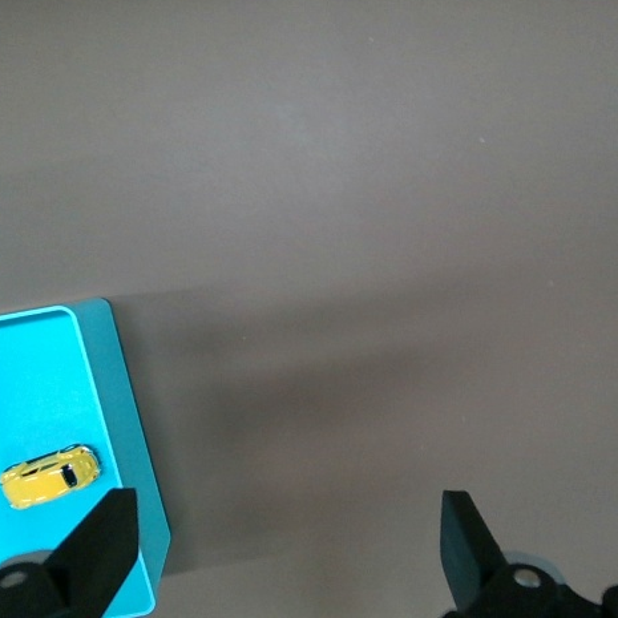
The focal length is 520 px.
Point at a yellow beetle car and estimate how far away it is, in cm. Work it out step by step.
Location: (35, 481)
Edges: (4, 492), (98, 460)
Apparent size = √((98 - 4)² + (492 - 460)²) = 99 px
Real size ≈ 10.4 cm
Depth = focal length · real size / apparent size = 520 · 10.4 / 99 = 54.6 cm
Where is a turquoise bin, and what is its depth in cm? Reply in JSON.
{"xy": [3, 391], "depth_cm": 56.7}
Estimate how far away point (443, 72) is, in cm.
52.3
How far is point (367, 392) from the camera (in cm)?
58.5
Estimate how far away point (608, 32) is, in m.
0.522
